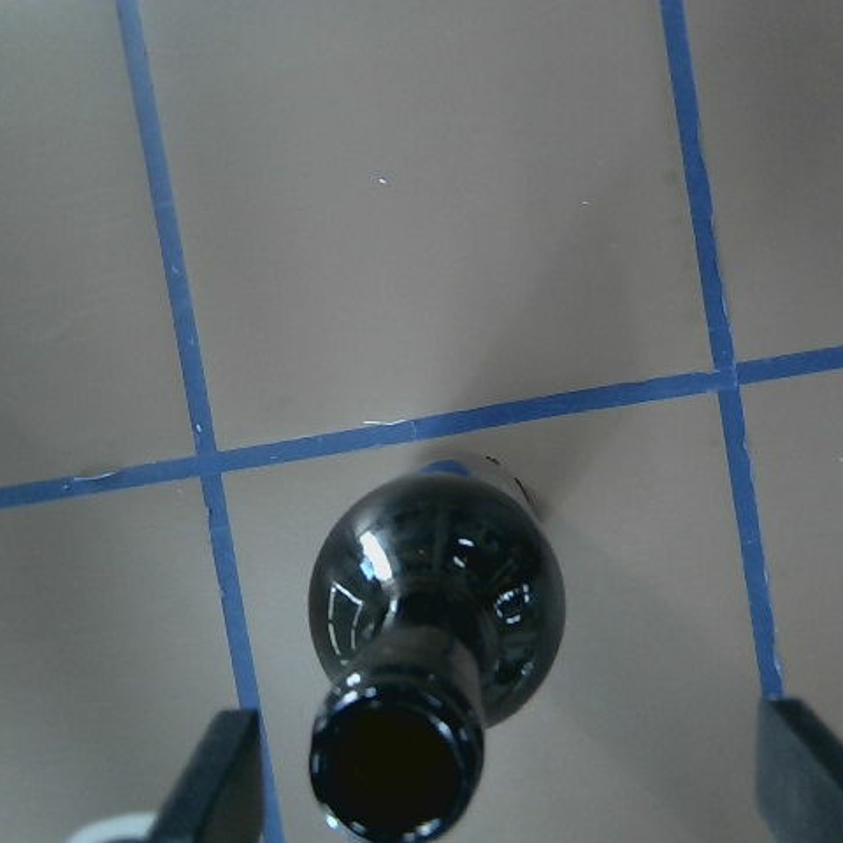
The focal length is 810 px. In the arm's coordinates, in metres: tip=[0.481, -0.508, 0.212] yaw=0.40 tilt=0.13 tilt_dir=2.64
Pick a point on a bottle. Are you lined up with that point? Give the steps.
Bottle: at (436, 589)
Going straight down, the gripper lands at: (506, 660)
Offset right in the picture ≈ -0.017 m
Offset up in the picture ≈ 0.019 m
Picture right, in the arm's axes = (cos(yaw), sin(yaw)) = (cos(0.40), sin(0.40)) = (0.921, 0.389)
Picture up, in the arm's axes = (-sin(yaw), cos(yaw)) = (-0.389, 0.921)
Move = offset right * picture right + offset up * picture up = -0.017 * (0.921, 0.389) + 0.019 * (-0.389, 0.921) = (-0.023, 0.011) m
Target = tip + move = (0.481, -0.508) + (-0.023, 0.011) = (0.458, -0.497) m
Distance to move = sqrt((-0.023)^2 + 0.011^2) = 0.025 m
Lined up (within 0.02 m)? 0.025 >= 0.02, so no
